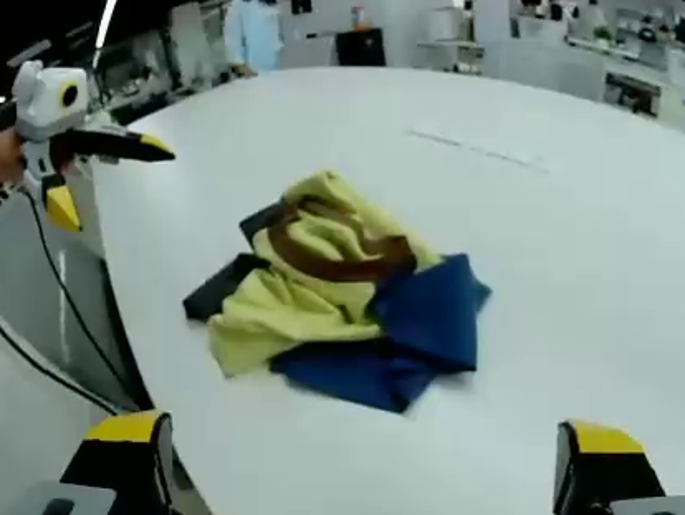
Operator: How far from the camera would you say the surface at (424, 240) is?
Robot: ~36.6 cm
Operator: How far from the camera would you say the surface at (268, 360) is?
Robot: ~27.3 cm
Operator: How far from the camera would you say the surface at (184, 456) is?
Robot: ~20.9 cm
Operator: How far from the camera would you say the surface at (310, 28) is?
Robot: ~314.2 cm
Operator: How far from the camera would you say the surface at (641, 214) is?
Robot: ~34.1 cm
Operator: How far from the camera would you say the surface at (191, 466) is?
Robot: ~20.2 cm
